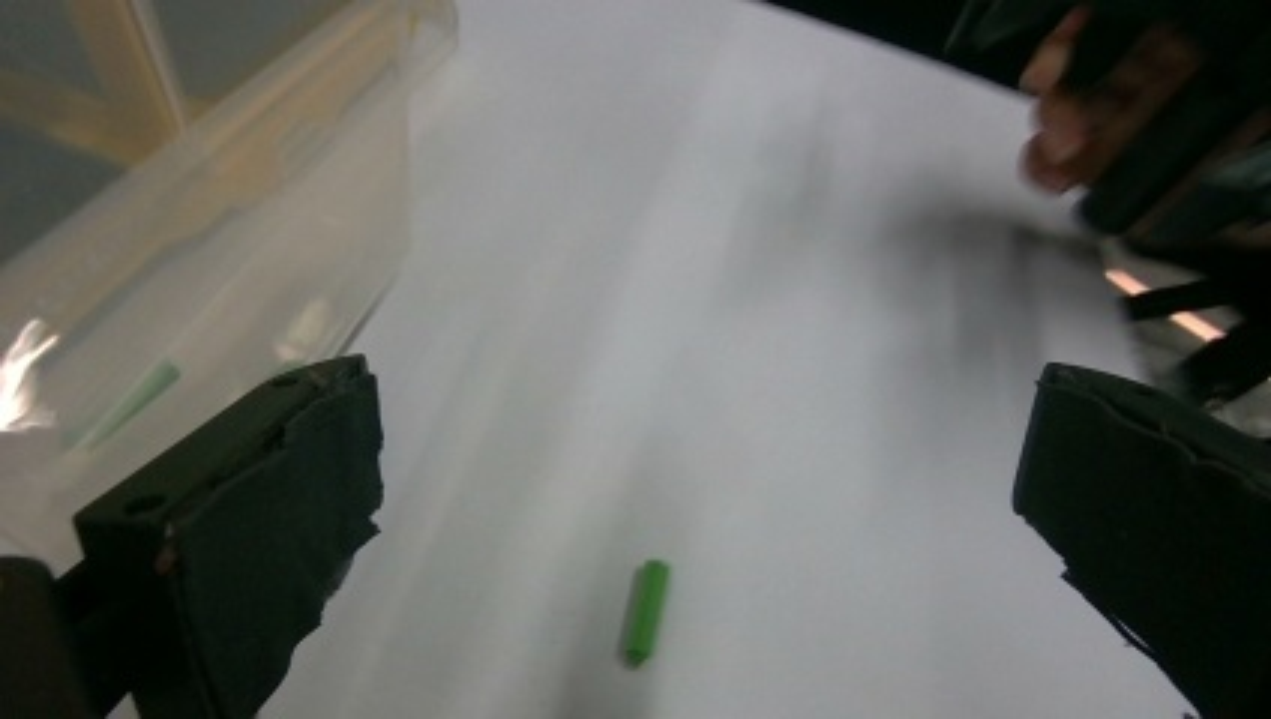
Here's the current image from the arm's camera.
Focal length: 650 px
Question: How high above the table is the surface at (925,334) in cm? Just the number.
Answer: 0.0

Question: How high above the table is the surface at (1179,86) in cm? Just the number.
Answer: 8.4

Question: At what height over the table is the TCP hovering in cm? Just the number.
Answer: 7.8

